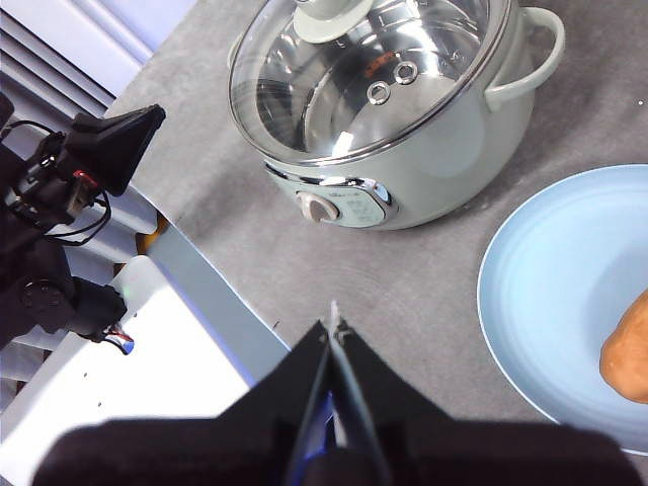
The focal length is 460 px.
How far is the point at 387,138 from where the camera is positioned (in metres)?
0.31

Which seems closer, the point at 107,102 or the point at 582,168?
the point at 582,168

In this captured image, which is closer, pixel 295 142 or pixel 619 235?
pixel 619 235

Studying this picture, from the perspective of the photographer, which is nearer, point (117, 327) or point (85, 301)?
point (85, 301)

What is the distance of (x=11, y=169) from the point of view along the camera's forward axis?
0.37m

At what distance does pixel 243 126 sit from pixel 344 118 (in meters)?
0.13

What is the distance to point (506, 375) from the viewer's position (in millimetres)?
315

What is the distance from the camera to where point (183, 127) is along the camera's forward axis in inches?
25.40

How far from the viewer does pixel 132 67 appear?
4.291ft

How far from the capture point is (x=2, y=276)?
40.6cm

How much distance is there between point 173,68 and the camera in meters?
0.72

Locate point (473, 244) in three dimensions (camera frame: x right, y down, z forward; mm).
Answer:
(122, 2, 393)

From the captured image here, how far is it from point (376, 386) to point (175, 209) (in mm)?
541

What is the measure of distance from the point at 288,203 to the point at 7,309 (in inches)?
11.17

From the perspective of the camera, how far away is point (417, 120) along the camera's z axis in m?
0.30

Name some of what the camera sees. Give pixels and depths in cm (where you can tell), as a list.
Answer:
- steamer [406,173]: 33.3 cm
- mount [100,152]: 38.5 cm
- potato [628,349]: 27.0 cm
- white stand [152,343]
- plate [547,294]: 34.5 cm

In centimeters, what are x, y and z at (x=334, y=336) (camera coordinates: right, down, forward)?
(0.1, 2.4, 11.5)

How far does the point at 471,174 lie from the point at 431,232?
75mm
